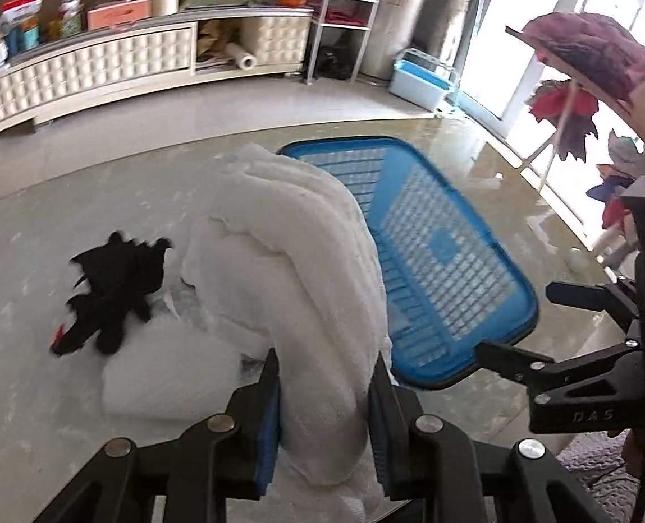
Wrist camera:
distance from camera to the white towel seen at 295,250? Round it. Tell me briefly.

10 cm or so.

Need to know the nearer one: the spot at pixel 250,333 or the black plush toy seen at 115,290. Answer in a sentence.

That's the spot at pixel 250,333.

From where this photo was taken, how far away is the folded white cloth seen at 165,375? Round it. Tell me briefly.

Maybe 27 cm.

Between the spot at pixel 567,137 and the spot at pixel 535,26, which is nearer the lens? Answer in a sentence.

That would be the spot at pixel 535,26.

